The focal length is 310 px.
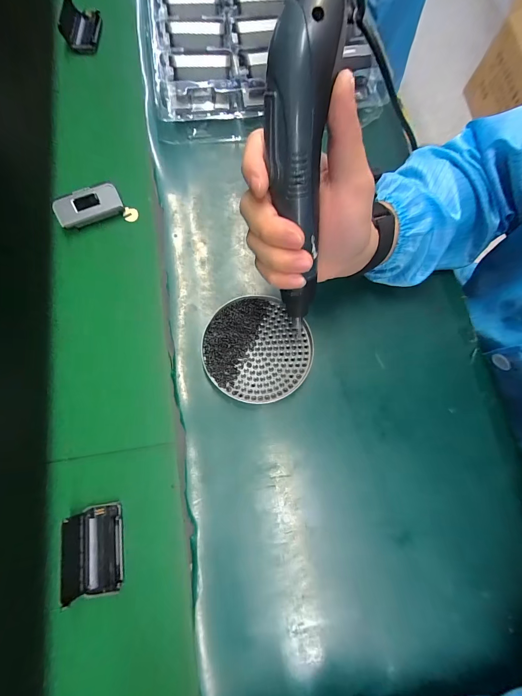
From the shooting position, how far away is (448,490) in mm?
312

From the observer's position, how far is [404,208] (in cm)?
28.1

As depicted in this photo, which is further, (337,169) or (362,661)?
(362,661)

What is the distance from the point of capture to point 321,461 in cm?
31.1

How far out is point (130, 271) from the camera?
0.39m

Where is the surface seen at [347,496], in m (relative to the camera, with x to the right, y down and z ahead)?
(0.085, 0.147, 0.303)

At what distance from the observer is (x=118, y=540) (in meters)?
0.29

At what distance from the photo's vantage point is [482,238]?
0.34 metres

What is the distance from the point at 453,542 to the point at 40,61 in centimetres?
143.4

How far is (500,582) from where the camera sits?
0.29 meters

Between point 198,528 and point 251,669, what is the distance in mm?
121

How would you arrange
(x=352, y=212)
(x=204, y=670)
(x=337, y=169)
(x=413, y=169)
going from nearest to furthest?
(x=337, y=169)
(x=352, y=212)
(x=204, y=670)
(x=413, y=169)

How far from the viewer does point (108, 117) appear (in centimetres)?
42.5

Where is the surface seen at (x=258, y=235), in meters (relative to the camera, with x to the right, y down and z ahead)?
(-0.002, -0.083, 0.224)

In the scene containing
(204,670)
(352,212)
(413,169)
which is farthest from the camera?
(413,169)

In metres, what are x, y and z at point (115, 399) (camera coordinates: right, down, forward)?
(-0.183, 0.065, 0.386)

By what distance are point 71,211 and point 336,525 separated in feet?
1.48

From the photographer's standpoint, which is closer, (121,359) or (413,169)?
(413,169)

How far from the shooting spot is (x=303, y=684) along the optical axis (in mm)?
263

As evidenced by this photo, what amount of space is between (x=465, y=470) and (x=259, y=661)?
0.26 metres

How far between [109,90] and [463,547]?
0.69 metres

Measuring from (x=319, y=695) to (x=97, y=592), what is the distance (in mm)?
212

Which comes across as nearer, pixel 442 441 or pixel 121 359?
pixel 442 441
